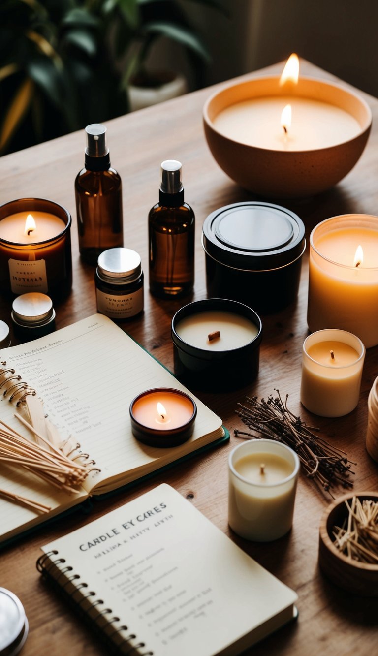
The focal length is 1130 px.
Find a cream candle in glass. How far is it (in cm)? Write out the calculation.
Pixel: (261, 489)
Opposite edges: (259, 541), (264, 439)
Span in pixels = √((264 - 259)² + (541 - 439)²) = 102 px
True span ≈ 7.4 cm
Distance = focal length × true span / span in pixels = 1130 × 7.4 / 102 = 82.0 cm
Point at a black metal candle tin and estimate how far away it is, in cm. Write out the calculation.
Pixel: (253, 254)
Opposite edges: (234, 204), (278, 310)
Span in pixels = √((278 - 234)² + (310 - 204)²) = 115 px
True span ≈ 10.5 cm
Distance = focal length × true span / span in pixels = 1130 × 10.5 / 115 = 103.2 cm
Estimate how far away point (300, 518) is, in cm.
86.0
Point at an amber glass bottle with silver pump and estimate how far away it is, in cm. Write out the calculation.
Pixel: (98, 198)
Opposite edges: (96, 264), (97, 123)
Span in pixels = √((97 - 96)² + (264 - 123)²) = 141 px
True span ≈ 13.3 cm
Distance = focal length × true span / span in pixels = 1130 × 13.3 / 141 = 106.6 cm
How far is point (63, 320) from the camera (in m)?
1.037
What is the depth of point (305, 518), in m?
0.860
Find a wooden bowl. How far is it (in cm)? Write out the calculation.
Pixel: (281, 160)
Opposite edges: (207, 140), (365, 141)
Span in pixels = √((365 - 207)² + (141 - 140)²) = 158 px
True span ≈ 15.7 cm
Distance = focal length × true span / span in pixels = 1130 × 15.7 / 158 = 112.3 cm
